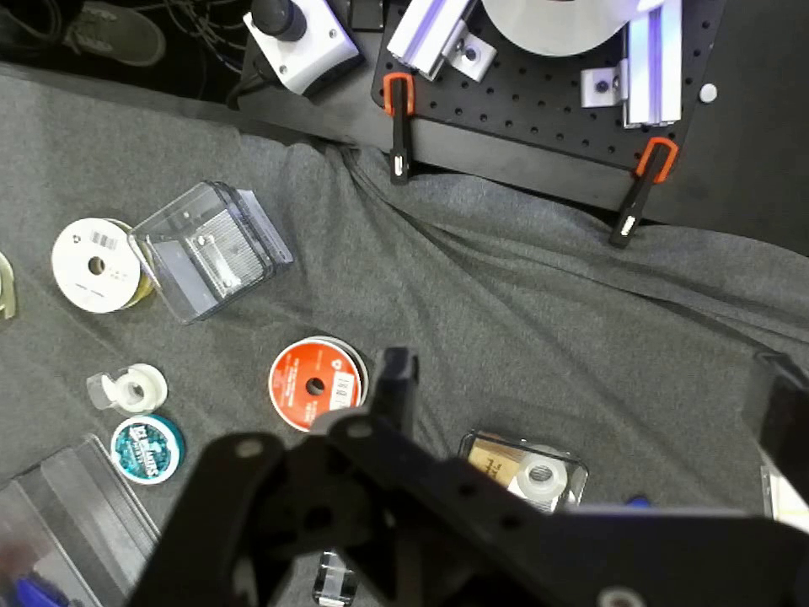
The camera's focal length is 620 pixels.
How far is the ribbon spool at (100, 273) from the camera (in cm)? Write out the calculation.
Actual size ~ 10.1 cm
Edge pixels: (78, 220), (116, 310)
Size in pixels = sqrt((116 - 78)**2 + (310 - 220)**2) = 98 px
Distance = focal length * actual size / size in pixels = 620 * 10.1 / 98 = 63.9 cm
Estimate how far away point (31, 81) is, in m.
0.65
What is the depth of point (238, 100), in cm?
63.2
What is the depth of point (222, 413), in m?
0.69
